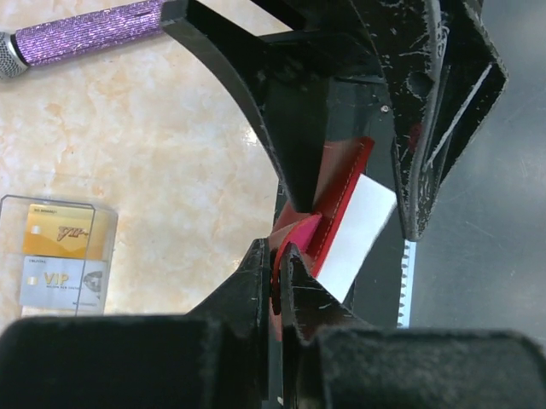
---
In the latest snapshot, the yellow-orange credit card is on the left.
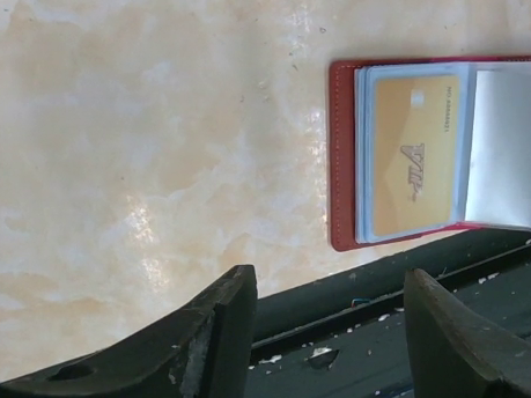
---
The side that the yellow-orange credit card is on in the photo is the right.
